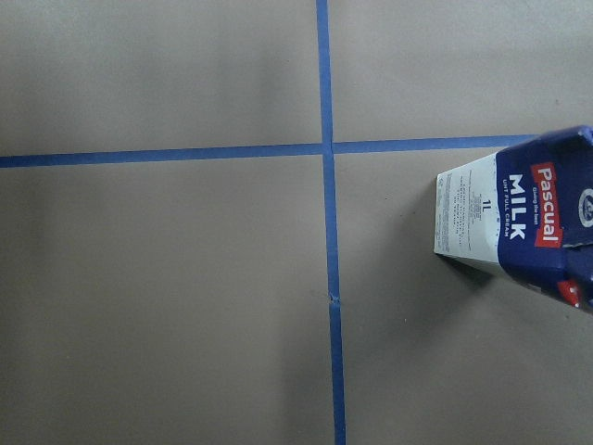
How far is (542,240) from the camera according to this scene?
0.236 meters

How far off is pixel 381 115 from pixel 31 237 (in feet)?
1.074

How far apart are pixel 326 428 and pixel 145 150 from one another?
0.294 metres

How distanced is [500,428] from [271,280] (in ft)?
0.797

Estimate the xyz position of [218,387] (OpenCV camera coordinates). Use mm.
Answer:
(-70, 144, 382)

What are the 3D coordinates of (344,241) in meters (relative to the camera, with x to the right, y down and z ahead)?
(0.042, 0.015, 0.382)

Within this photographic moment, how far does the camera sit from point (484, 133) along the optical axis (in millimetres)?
382

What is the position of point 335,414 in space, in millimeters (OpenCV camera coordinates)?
(35, 168, 382)

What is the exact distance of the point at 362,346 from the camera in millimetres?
382

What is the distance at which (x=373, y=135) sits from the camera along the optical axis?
0.381m

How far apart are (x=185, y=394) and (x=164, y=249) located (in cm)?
13.0

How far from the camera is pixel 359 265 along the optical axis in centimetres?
38.2

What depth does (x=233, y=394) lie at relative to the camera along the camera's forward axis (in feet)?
1.253

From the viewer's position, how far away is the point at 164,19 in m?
0.380

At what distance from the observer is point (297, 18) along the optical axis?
381mm

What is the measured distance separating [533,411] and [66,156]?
0.472 metres

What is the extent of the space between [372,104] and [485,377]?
263 millimetres

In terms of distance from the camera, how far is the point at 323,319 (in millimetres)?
382
